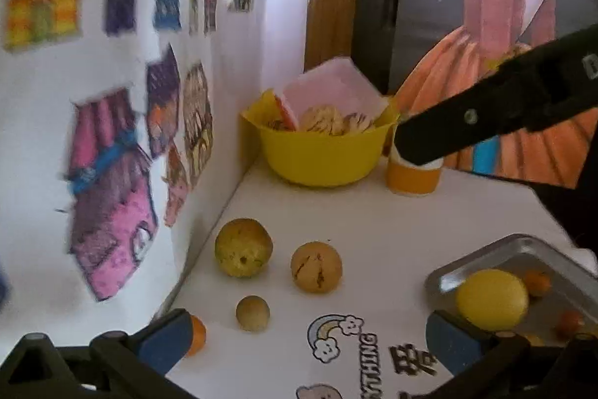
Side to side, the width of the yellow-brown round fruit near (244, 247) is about 0.050 m.
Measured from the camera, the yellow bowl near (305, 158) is 0.442 m away.
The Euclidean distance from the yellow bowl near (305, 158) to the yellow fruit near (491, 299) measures 0.272 m.
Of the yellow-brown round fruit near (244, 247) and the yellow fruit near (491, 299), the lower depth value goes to the yellow fruit.
